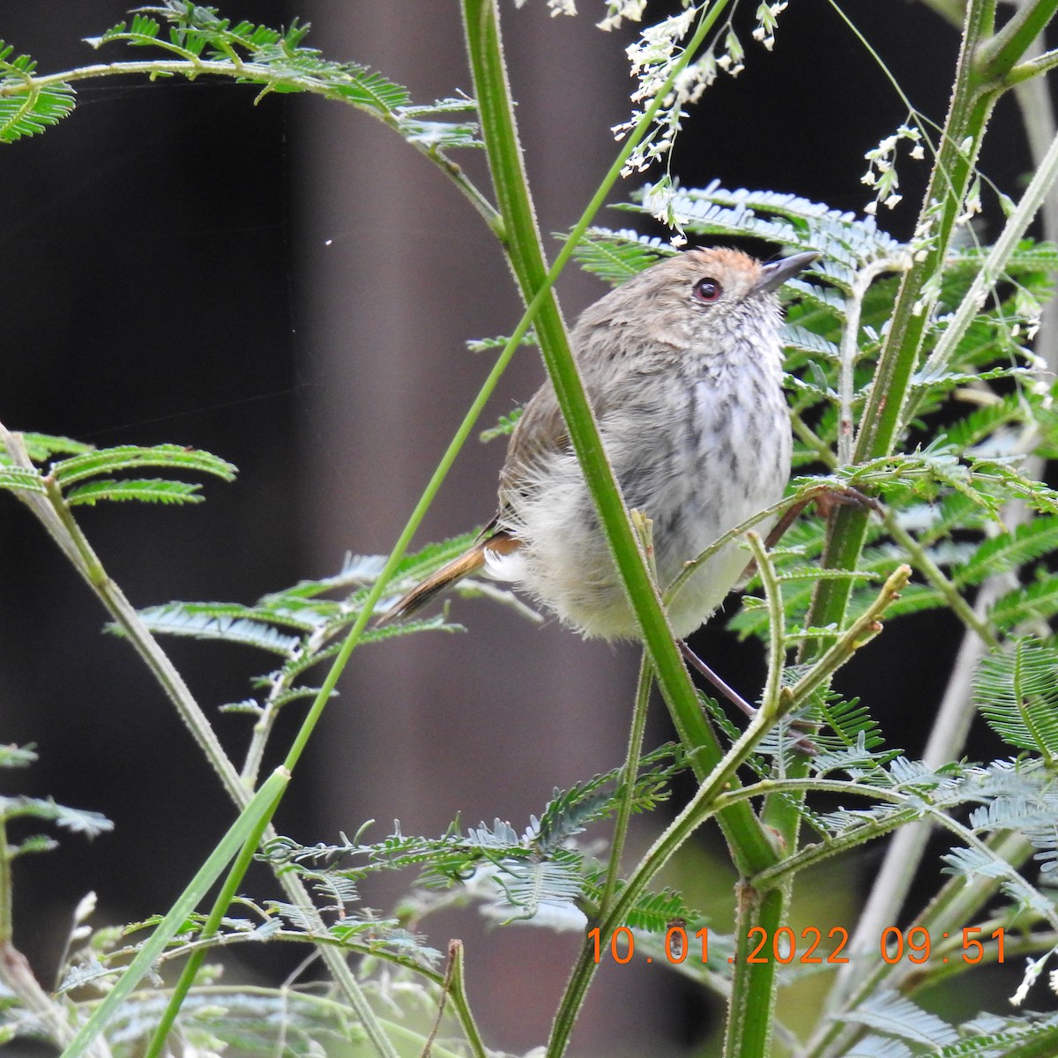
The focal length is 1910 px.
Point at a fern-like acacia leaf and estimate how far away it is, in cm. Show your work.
Position in the image: (138, 459)
Endpoints: (52, 465), (229, 464)
Span in the image = √((229 − 52)² + (465 − 464)²) = 177 px
Real span ≈ 4.3 cm
Depth = focal length × real span / span in the image = 1910 × 4.3 / 177 = 46.4 cm
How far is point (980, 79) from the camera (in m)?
0.399
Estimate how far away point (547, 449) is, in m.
0.629
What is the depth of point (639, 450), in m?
0.582
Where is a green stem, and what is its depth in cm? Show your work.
Position in the image: (629, 779)
Endpoints: (603, 913), (645, 651)
Span in the image = √((645 − 603)² + (913 − 651)²) = 265 px
Real span ≈ 5.3 cm
Depth = focal length × real span / span in the image = 1910 × 5.3 / 265 = 38.2 cm
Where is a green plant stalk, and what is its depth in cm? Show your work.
Position in the image: (588, 437)
Endpoints: (492, 0), (751, 985)
Span in the image = √((751 − 492)² + (985 − 0)²) = 1018 px
Real span ≈ 19.4 cm
Depth = focal length × real span / span in the image = 1910 × 19.4 / 1018 = 36.4 cm
